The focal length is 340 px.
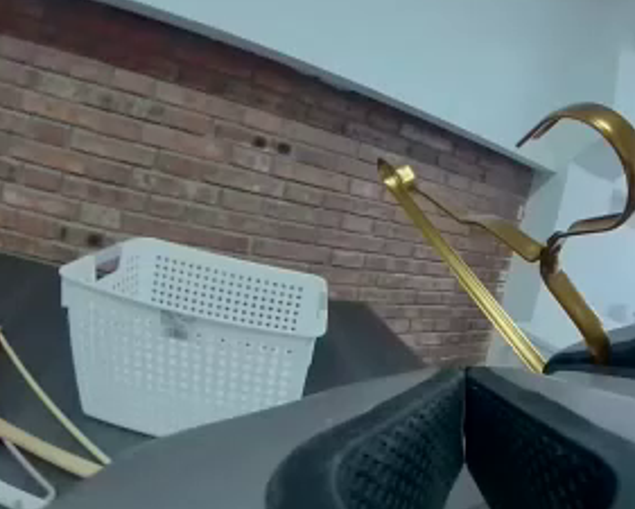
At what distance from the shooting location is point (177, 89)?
2.954 feet

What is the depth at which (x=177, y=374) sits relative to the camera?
18.24 inches

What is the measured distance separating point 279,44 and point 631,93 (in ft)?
4.607

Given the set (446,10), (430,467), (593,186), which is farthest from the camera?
(593,186)

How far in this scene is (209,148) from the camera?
0.968m

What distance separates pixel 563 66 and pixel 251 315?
144.8cm

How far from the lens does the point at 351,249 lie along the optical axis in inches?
45.60

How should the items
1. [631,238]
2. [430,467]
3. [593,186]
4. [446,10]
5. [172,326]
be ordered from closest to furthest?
[430,467] < [172,326] < [446,10] < [593,186] < [631,238]

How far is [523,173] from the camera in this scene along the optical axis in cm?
126.8

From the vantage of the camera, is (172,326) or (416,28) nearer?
(172,326)

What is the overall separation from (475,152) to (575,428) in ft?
4.336

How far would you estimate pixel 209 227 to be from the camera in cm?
102.7

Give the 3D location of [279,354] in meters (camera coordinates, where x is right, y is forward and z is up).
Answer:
(-0.051, 0.451, -0.123)

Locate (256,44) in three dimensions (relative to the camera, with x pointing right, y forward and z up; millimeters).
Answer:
(-185, 801, 508)

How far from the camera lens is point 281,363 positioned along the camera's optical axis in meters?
0.456

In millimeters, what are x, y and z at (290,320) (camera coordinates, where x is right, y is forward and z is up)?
(-54, 693, -125)

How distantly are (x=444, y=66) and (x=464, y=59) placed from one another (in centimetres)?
8.8

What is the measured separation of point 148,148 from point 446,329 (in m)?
1.231

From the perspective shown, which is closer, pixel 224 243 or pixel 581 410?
pixel 581 410

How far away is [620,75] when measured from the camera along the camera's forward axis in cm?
87.0

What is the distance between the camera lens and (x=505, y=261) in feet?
4.491

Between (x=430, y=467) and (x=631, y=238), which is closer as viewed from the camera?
(x=430, y=467)

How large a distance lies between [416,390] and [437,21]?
3.694 ft
